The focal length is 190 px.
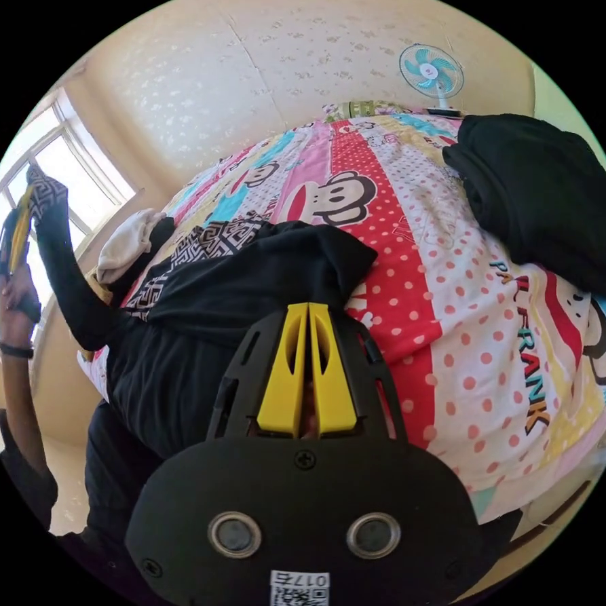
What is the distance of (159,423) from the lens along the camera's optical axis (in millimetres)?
180

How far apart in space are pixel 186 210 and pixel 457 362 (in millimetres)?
1142

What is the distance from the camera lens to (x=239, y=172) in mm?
770

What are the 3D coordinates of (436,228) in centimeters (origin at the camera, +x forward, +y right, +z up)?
(20.7, 17.7, 10.1)

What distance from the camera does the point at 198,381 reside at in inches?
7.59

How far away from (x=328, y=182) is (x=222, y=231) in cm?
27.7

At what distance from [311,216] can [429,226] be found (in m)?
0.205

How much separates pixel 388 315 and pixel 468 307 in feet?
0.248

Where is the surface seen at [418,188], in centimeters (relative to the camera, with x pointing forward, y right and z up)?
(27.6, 21.0, 21.1)

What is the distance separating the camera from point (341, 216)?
0.299 meters

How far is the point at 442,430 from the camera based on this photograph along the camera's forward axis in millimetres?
89

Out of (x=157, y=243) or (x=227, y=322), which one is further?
(x=157, y=243)

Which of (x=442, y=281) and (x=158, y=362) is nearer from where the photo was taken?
(x=442, y=281)

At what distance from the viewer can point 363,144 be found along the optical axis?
19.65 inches

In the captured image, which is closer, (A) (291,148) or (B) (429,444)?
(B) (429,444)

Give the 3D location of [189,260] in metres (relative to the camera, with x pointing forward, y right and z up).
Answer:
(0.398, -0.266, 0.102)

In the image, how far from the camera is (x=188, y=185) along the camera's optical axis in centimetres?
147.5

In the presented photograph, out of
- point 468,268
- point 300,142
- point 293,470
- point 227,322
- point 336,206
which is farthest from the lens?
point 300,142

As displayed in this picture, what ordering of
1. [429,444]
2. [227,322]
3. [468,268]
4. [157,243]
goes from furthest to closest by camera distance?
1. [157,243]
2. [227,322]
3. [468,268]
4. [429,444]

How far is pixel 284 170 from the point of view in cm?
57.1

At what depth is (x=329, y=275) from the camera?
20.1 cm

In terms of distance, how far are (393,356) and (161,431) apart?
295mm

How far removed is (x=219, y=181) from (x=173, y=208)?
21.26 inches
